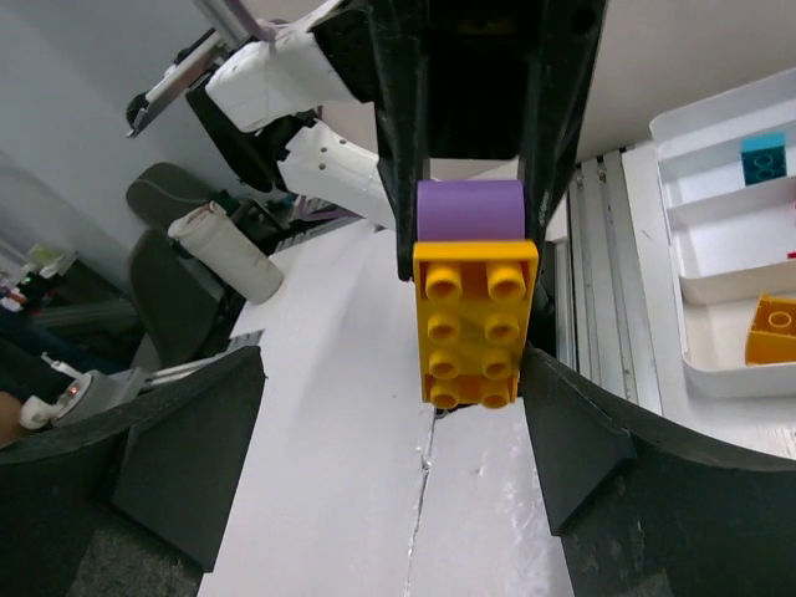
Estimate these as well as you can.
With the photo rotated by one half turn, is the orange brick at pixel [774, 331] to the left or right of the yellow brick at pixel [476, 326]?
left

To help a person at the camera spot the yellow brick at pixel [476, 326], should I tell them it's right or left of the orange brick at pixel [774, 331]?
left

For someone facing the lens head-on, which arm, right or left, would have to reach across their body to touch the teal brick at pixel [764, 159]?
right

